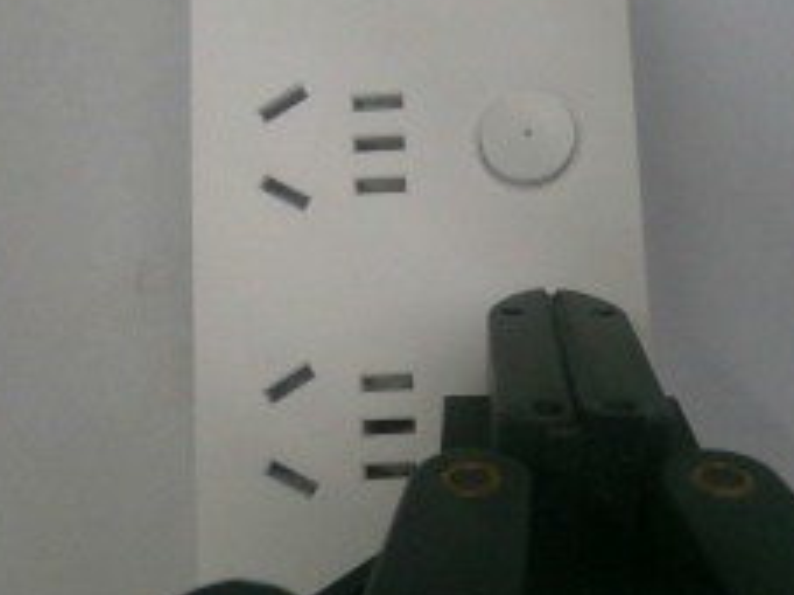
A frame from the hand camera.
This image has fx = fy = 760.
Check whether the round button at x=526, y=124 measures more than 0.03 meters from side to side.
no

